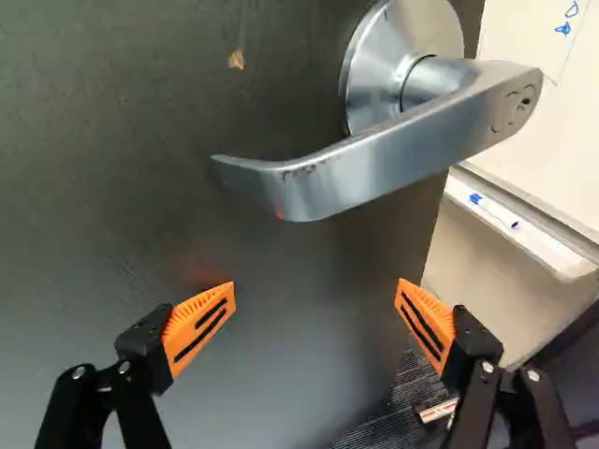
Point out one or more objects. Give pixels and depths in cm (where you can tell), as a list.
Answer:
- whiteboard ledge (525, 224): 43.7 cm
- silver lever (375, 154)

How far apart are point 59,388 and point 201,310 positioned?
0.069 metres

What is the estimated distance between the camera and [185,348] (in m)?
0.129

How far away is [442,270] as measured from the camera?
0.939 m

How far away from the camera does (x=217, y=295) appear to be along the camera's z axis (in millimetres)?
158

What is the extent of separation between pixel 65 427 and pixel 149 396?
0.027m

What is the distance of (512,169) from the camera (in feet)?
1.547

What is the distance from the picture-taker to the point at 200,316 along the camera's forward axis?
0.476 feet

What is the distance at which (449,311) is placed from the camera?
136mm

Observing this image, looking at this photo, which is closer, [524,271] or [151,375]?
[151,375]

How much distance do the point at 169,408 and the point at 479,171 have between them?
0.714 meters

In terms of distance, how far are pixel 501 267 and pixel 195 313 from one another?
874 millimetres

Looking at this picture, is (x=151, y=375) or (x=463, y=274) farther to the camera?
(x=463, y=274)

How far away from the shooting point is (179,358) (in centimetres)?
12.3

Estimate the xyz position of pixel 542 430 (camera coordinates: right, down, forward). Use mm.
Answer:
(85, 71, 76)

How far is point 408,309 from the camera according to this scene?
0.534ft

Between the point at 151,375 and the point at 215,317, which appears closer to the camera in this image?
the point at 151,375

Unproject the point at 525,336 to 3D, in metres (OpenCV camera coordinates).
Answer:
(0.671, 0.310, 0.669)
